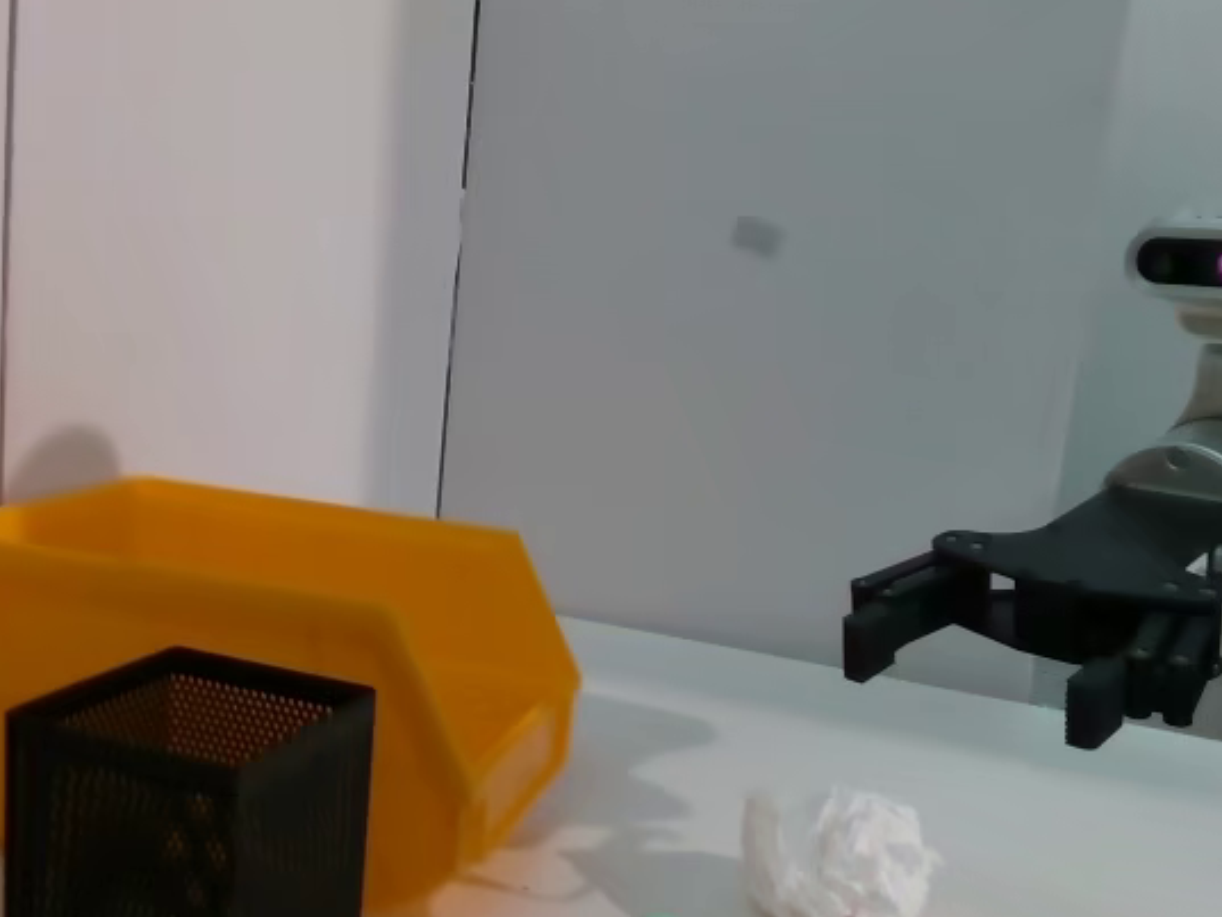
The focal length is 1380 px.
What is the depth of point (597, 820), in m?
0.61
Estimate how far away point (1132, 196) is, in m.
2.48
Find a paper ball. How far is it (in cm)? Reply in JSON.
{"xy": [840, 868], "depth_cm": 51.1}
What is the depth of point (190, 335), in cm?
66.4
